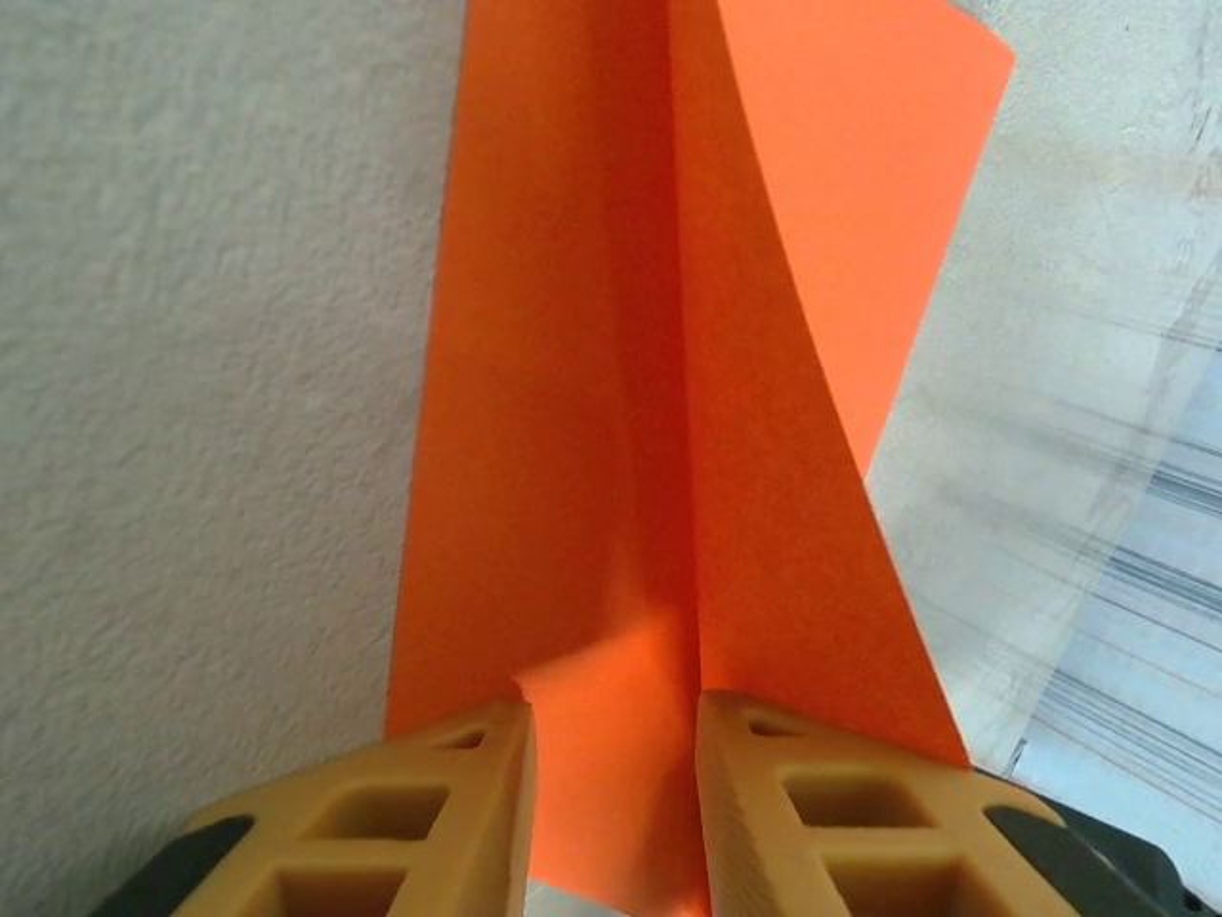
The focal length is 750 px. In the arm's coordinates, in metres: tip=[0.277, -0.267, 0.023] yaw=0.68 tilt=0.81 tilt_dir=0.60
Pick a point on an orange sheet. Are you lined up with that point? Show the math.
Orange sheet: at (642, 530)
Going straight down, the gripper lands at: (581, 703)
Error right in the picture ≈ 0.010 m
Error up in the picture ≈ 0.024 m
Picture right, in the arm's axes = (cos(yaw), sin(yaw)) = (cos(0.68), sin(0.68)) = (0.778, 0.629)
Picture up, in the arm's axes = (-sin(yaw), cos(yaw)) = (-0.629, 0.778)
Move = error right × picture right + error up × picture up = 0.010 × (0.778, 0.629) + 0.024 × (-0.629, 0.778) = (-0.007, 0.025) m
Target = tip + move = (0.277, -0.267) + (-0.007, 0.025) = (0.270, -0.242) m
Length of the move = √((-0.007)² + 0.025²) = 0.026 m
Lined up (within 0.02 m)? 0.026 ≥ 0.02, so no
